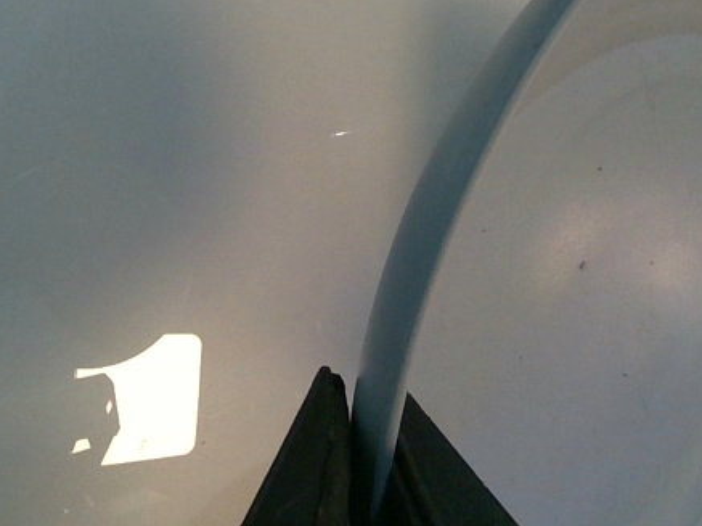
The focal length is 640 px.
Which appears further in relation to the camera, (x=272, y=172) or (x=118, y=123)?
(x=272, y=172)

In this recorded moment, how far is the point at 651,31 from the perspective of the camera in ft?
0.438

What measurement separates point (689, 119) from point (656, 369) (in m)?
0.063

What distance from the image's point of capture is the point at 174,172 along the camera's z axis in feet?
1.102

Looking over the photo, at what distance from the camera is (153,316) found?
0.329 metres

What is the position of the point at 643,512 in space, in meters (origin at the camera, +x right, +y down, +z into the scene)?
(0.079, 0.067, 0.181)

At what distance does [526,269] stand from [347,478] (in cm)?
6.6

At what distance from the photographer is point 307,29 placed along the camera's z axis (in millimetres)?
384

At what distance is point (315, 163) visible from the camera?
0.389m

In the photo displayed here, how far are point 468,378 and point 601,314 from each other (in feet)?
0.141

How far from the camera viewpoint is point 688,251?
164 millimetres

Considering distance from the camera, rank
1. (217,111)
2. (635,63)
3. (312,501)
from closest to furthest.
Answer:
(312,501)
(635,63)
(217,111)

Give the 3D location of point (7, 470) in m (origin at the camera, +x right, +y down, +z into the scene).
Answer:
(-0.161, 0.097, 0.288)

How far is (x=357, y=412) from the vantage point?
0.087 meters

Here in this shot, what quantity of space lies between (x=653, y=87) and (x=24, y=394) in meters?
0.284

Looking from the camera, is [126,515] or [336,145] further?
[336,145]

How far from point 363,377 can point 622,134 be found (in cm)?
8.6

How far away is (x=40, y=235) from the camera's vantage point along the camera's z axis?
296 millimetres

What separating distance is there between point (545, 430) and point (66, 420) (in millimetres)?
244

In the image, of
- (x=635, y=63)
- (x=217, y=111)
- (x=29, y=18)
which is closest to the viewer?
(x=635, y=63)

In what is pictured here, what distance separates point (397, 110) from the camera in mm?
426

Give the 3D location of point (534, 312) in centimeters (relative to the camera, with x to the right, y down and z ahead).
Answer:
(3.7, 1.0, 13.4)
